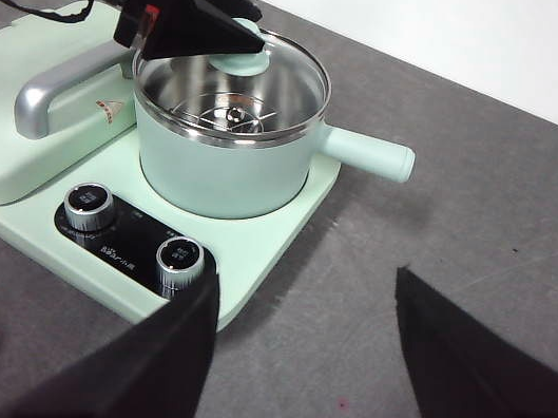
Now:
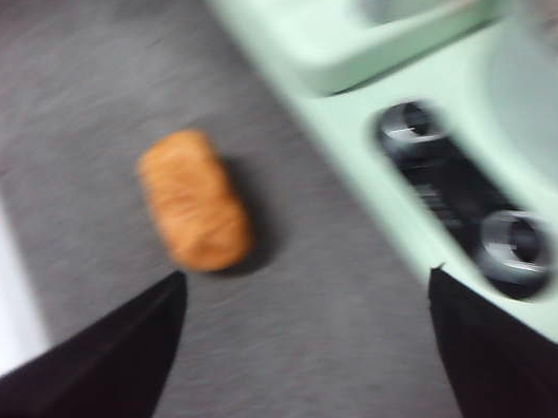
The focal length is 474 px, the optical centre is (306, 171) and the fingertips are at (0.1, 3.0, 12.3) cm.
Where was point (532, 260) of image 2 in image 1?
[191, 264]
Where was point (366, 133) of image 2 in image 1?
[56, 221]
